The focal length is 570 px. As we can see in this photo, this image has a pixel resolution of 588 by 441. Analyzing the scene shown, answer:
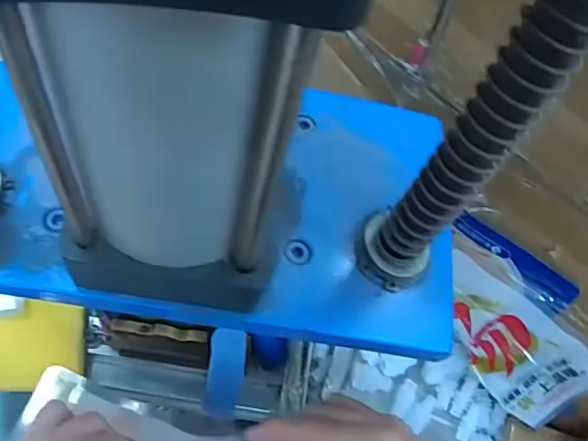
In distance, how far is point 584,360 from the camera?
34.7 centimetres

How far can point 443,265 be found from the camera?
238 millimetres

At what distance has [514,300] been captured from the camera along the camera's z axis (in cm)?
34.8

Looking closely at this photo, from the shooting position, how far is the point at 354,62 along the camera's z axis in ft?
1.15

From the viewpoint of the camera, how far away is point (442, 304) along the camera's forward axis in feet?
0.76

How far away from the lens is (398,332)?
0.22 meters

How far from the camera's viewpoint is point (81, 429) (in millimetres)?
279

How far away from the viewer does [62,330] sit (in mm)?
390
